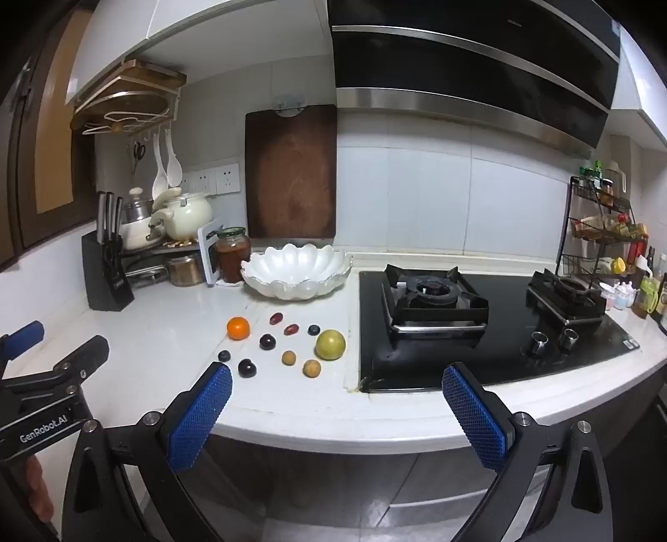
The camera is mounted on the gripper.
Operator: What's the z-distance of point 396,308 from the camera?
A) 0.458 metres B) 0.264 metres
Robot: A
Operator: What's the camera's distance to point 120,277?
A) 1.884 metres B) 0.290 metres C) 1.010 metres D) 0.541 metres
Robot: D
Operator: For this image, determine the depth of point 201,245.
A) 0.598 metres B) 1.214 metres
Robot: A
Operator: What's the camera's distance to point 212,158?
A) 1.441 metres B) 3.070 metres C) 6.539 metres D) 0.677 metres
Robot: D
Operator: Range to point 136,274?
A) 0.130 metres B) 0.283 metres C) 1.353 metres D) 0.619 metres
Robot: D
